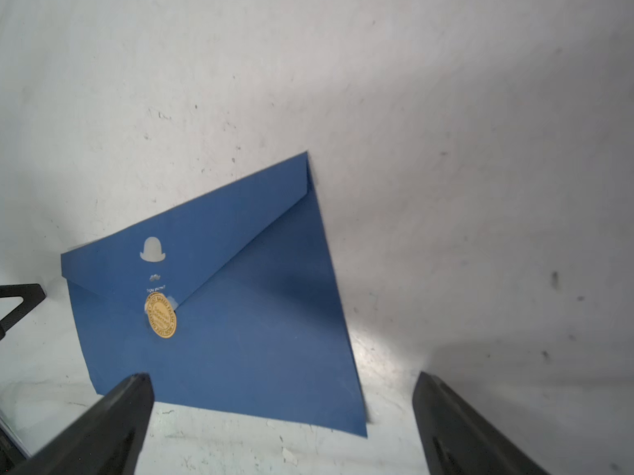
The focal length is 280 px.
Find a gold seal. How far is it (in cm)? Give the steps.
Position in the image: (160, 312)
Opposite edges: (150, 294), (171, 336)
Apparent span = √((171 - 150)² + (336 - 294)²) = 47 px
Physical span ≈ 2.8 cm
Depth = focal length · physical span / apparent span = 280 · 2.8 / 47 = 16.7 cm
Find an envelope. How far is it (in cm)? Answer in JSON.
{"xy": [204, 297], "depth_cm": 14.9}
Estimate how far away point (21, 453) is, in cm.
33.3
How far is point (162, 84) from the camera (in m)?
0.15
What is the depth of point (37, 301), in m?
0.25
